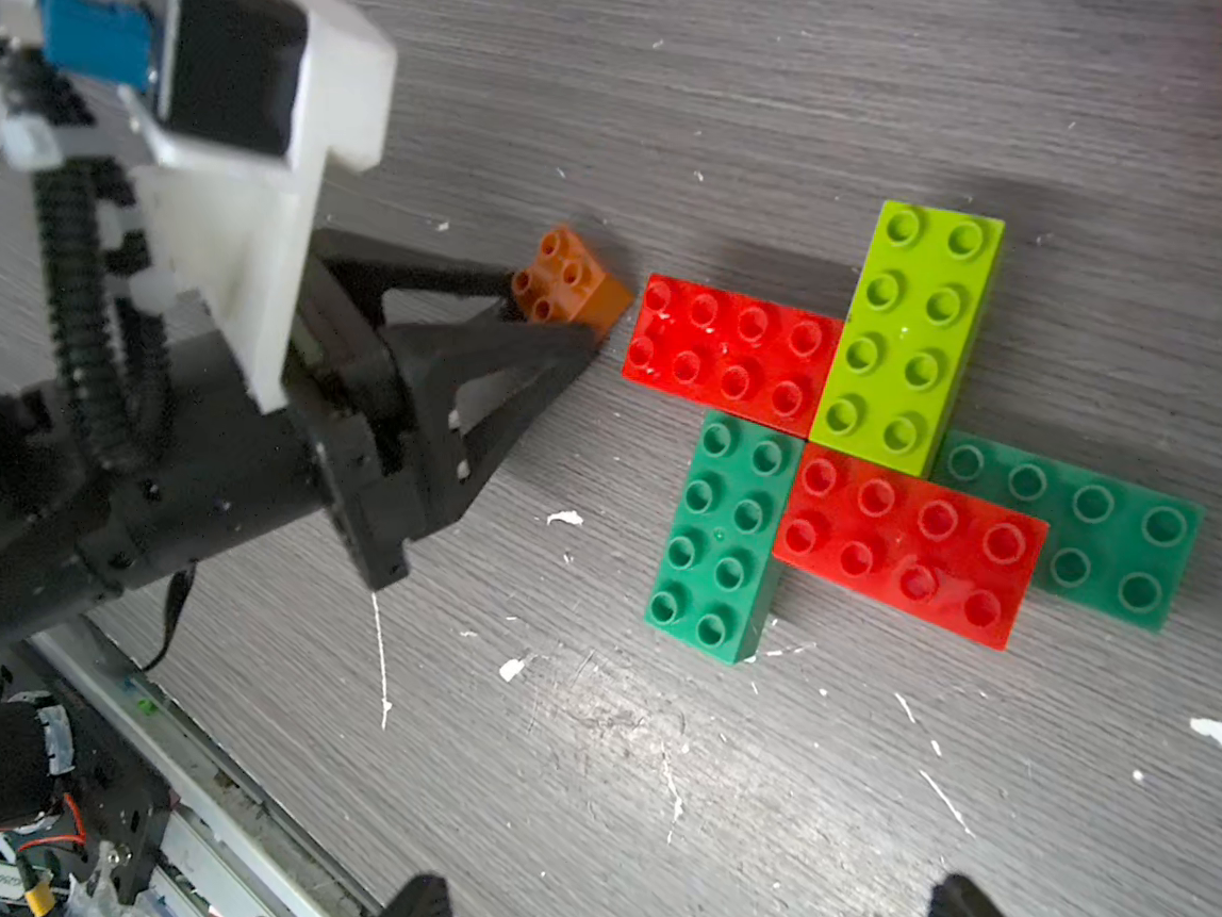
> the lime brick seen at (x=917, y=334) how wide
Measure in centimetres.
Best guess: 3.2 cm.
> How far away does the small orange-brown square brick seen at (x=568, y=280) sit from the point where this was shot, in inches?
It's roughly 10.0 in from the lens.
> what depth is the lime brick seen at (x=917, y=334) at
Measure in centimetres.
Estimated at 18.6 cm.
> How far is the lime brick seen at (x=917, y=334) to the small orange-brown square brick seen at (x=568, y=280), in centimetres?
Roughly 12.7 cm.
